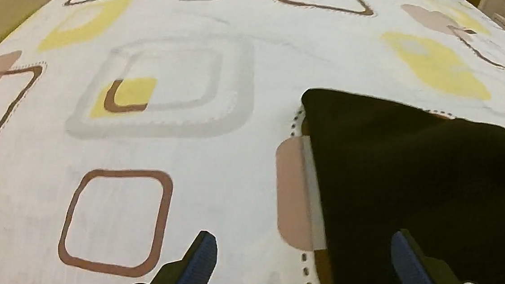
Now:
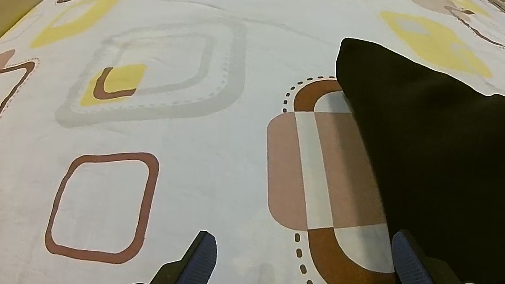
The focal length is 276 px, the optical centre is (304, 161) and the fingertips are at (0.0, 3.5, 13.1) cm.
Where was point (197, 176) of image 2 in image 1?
[209, 196]
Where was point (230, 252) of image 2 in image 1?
[240, 268]
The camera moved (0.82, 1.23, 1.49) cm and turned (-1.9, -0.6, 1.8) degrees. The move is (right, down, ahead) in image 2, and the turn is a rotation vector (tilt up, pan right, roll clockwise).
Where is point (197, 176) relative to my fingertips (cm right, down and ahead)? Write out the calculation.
Match in image 1: (209, 196)
Lens distortion: small
Corrected for the turn = (209, 196) rotated by (1.9, 0.6, -1.8) degrees = (214, 190)
Disparity in x = 214 - 197 = 17 px
Pixels from centre = 214 - 304 = -90 px
Depth = (focal length · move right - pixels from centre · move ahead) / disparity = (276 · 0.82 - (-90) · 1.49) / 17 = (226.32 - (-134.1)) / 17 = 360.42 / 17 = 21.2 cm
Right of the camera ≈ -8.6 cm
Down from the camera ≈ 1.2 cm
From the fingertips = (right, down, depth) - fingertips = (-8.6, 1.2, 21.2) - (0.0, 3.5, 13.1) = (-8.6, -2.3, 8.1) cm
Would closing now pinch that exact spot? no
